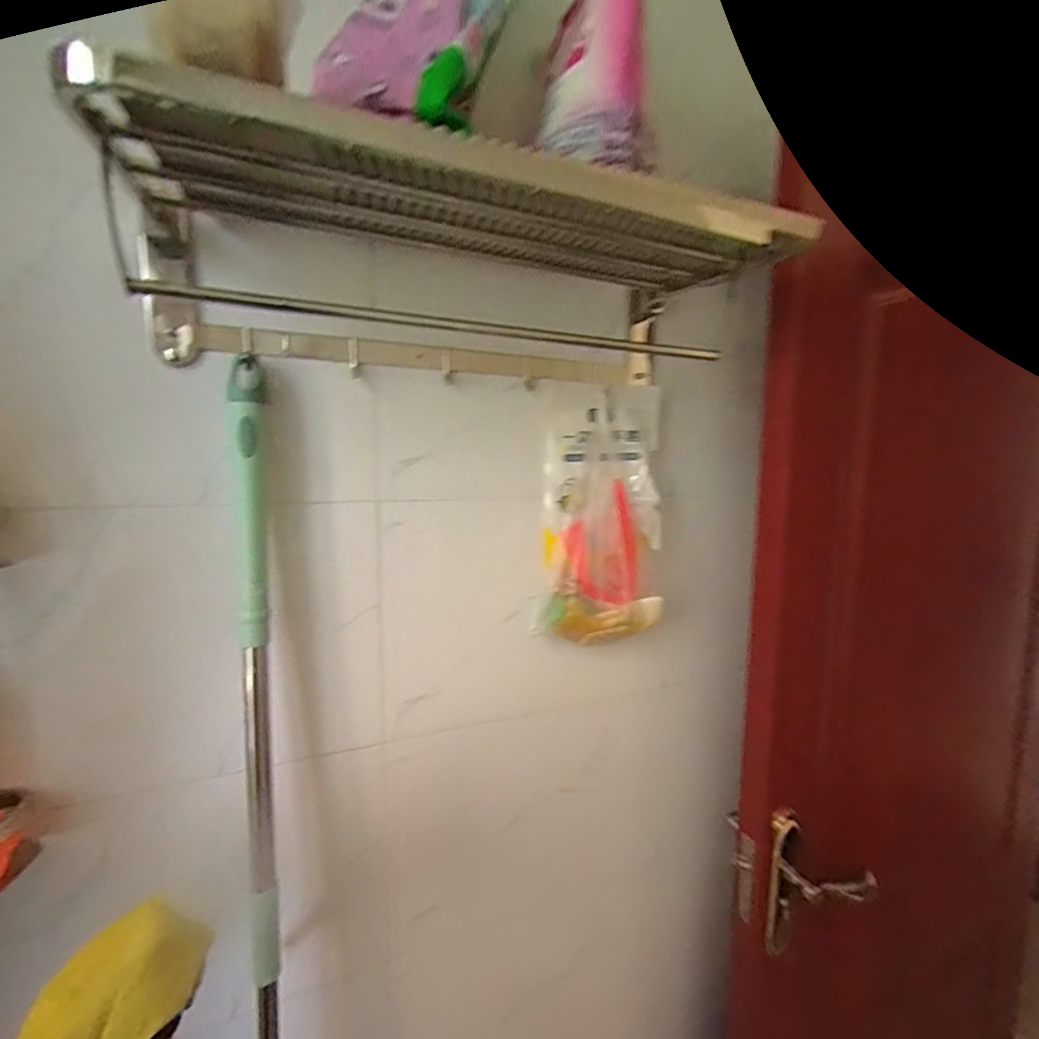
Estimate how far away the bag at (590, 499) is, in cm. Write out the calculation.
Endpoints: (598, 395), (598, 641)
Real size: about 32.4 cm
Size in the image = 641 - 395 = 246 px
Focal length: about 490 px
Depth = focal length * real size / size in the image = 490 * 32.4 / 246 = 64.5 cm
